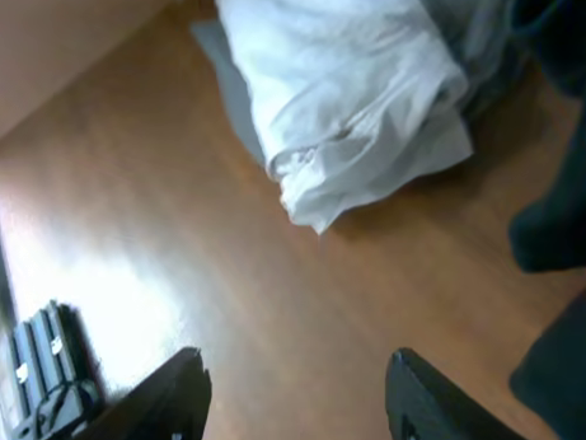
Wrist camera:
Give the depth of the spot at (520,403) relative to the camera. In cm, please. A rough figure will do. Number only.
26

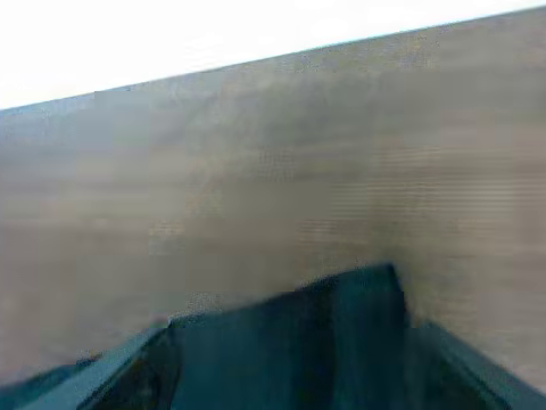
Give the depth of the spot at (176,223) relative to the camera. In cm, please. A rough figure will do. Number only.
25

